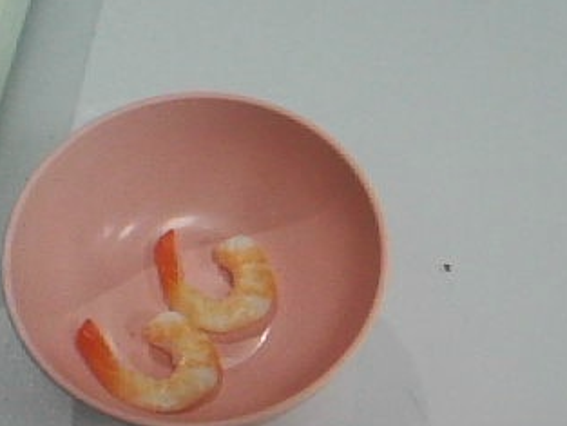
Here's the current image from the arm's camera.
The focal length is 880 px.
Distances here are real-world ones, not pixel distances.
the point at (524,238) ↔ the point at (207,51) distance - 0.173 m
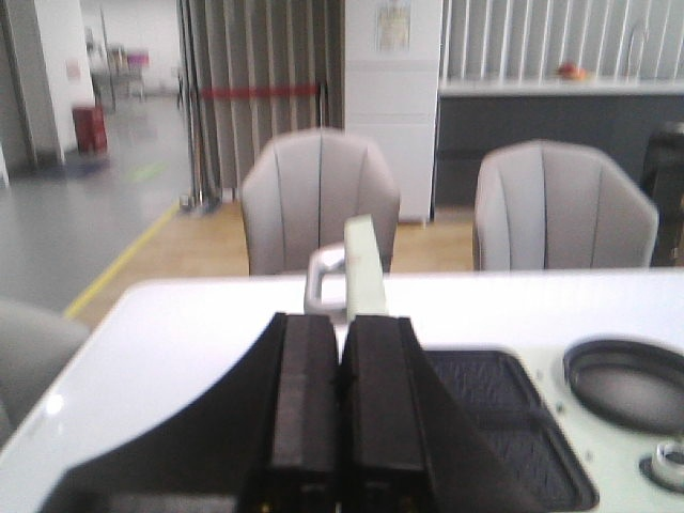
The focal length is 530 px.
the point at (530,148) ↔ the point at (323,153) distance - 0.563 m
